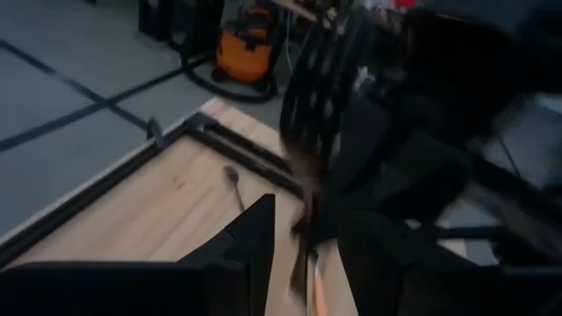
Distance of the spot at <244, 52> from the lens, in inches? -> 97.6 in
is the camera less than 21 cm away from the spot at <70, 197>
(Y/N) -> N
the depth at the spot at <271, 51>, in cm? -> 258.2 cm
